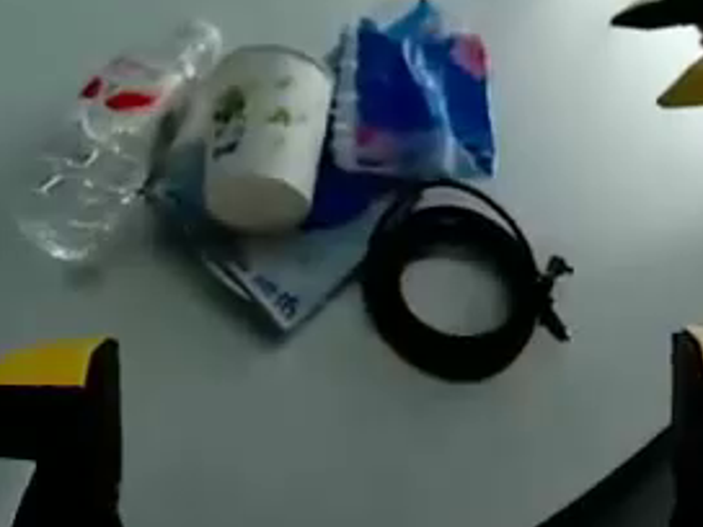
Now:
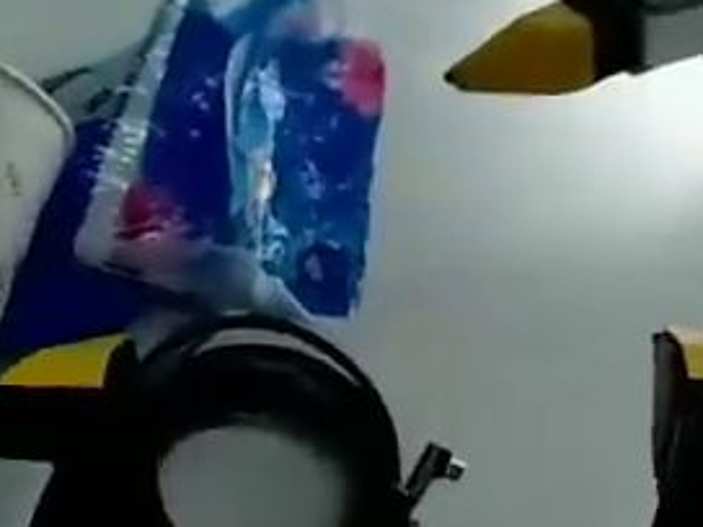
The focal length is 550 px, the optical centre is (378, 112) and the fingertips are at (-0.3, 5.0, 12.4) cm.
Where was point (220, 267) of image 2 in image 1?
[424, 155]
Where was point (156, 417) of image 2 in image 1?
[394, 248]
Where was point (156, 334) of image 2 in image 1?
[384, 203]
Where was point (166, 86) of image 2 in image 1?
[361, 71]
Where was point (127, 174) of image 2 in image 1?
[351, 119]
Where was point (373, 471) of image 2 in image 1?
[524, 272]
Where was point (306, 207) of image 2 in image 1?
[458, 128]
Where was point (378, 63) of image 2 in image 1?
[480, 47]
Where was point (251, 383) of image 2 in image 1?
[447, 228]
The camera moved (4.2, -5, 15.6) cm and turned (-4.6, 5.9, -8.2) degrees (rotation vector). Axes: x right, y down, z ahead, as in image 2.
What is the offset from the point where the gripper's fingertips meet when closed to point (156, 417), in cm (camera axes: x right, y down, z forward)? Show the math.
Same point in image 1: (394, 248)
Lens distortion: too large to triangulate
Estimated depth ≈ 14.9 cm
Right of the camera ≈ -7.3 cm
Down from the camera ≈ 10.0 cm
From the fingertips = (right, down, depth) − fingertips = (-7.3, 10.0, 14.9) − (-0.3, 5.0, 12.4) = (-7.0, 5.0, 2.5) cm
Is that point where the fingertips would close? no
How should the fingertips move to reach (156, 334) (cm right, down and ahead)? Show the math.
Same point in image 1: (384, 203)
Lens distortion: too large to triangulate
Estimated depth ≈ 17.0 cm
Right of the camera ≈ -7.8 cm
Down from the camera ≈ 7.8 cm
From the fingertips = (right, down, depth) − fingertips = (-7.8, 7.8, 17.0) − (-0.3, 5.0, 12.4) = (-7.5, 2.8, 4.6) cm
Is that point where the fingertips would close? no
